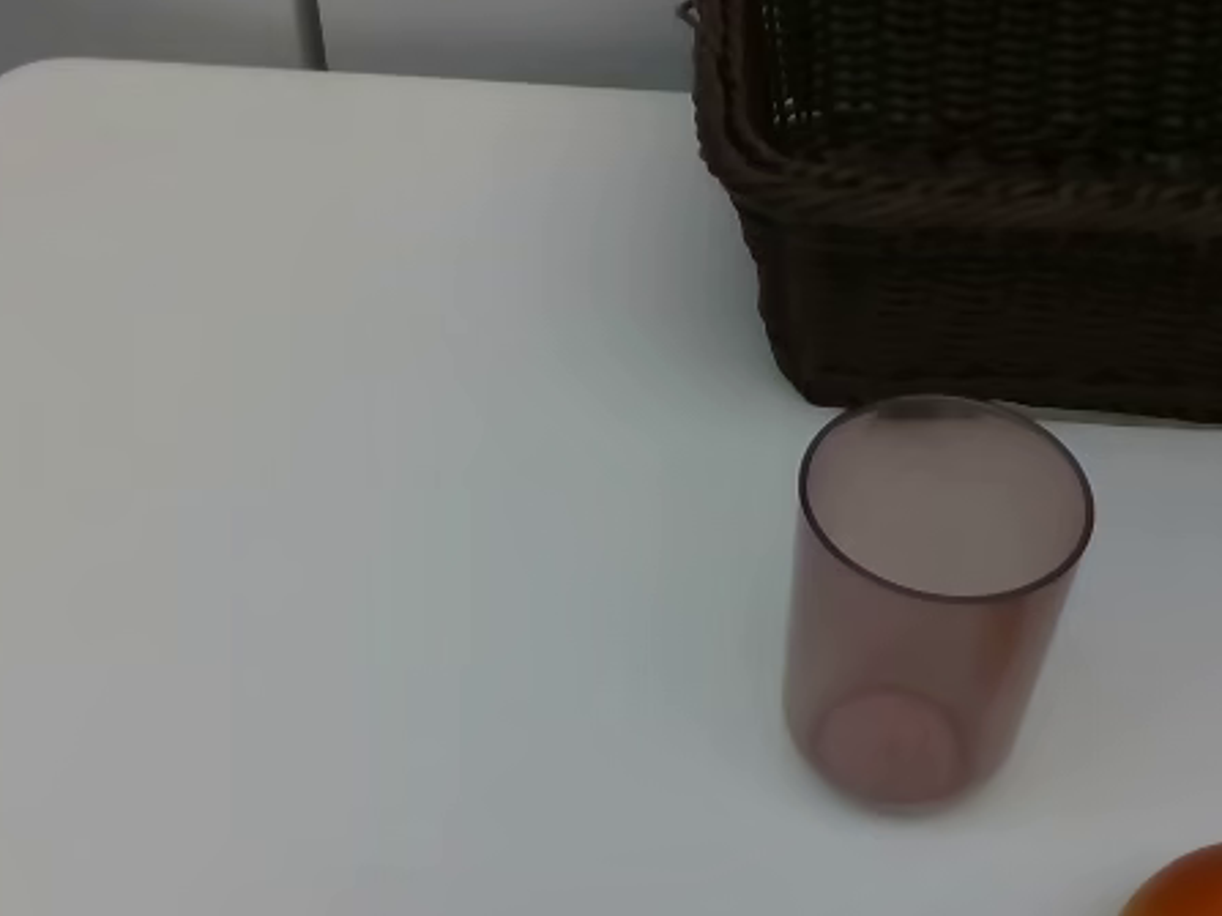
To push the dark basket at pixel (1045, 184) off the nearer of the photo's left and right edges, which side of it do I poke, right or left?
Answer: left
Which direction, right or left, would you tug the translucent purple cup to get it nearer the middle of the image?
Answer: left
